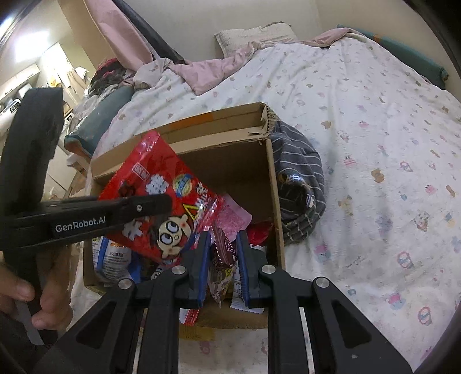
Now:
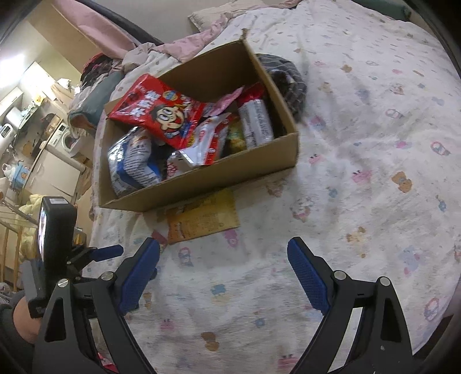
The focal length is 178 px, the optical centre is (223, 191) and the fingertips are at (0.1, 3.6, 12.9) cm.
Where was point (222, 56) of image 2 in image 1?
[240, 152]
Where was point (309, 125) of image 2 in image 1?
[312, 252]
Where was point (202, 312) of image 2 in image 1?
out of view
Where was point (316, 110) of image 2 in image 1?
[326, 235]
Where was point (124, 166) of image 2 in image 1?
[104, 269]
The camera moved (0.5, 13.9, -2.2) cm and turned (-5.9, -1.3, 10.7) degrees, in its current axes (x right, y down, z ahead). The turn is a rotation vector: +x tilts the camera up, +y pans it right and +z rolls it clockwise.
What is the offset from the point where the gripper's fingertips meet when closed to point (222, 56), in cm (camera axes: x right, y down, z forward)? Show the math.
Match in image 1: (240, 152)
Lens distortion: too large to triangulate
Depth ≈ 20.9 cm
Right of the camera ≈ -0.2 cm
Down from the camera ≈ -20.3 cm
Offset = (right, down, depth) − fingertips = (-0.2, -20.3, 20.9) − (0.1, 3.6, 12.9) = (-0.3, -23.9, 8.0) cm
Between the fingers? no
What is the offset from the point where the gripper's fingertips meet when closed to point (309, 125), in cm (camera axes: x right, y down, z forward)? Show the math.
Match in image 1: (312, 252)
Lens distortion: too large to triangulate
Depth ≈ 23.5 cm
Right of the camera ≈ 13.1 cm
Down from the camera ≈ -10.1 cm
Offset = (right, down, depth) − fingertips = (13.1, -10.1, 23.5) − (0.1, 3.6, 12.9) = (13.0, -13.7, 10.6) cm
Between the fingers? no
